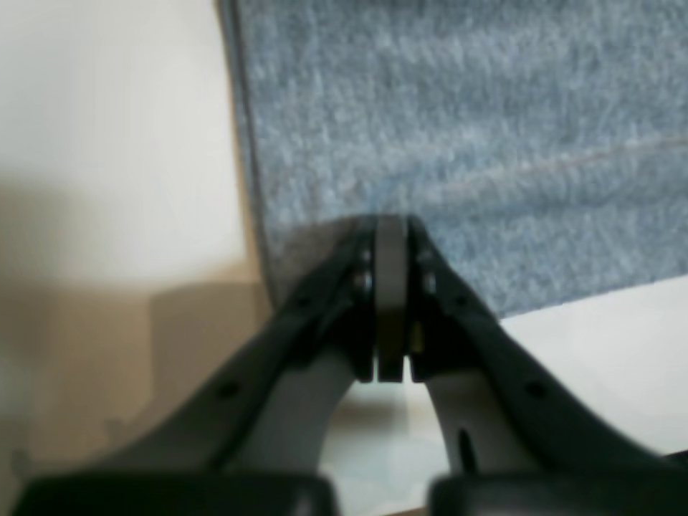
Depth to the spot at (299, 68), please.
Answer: 10.7 centimeters.
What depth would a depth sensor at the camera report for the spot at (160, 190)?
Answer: 10.9 centimeters.
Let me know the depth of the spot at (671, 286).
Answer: 11.3 centimeters.
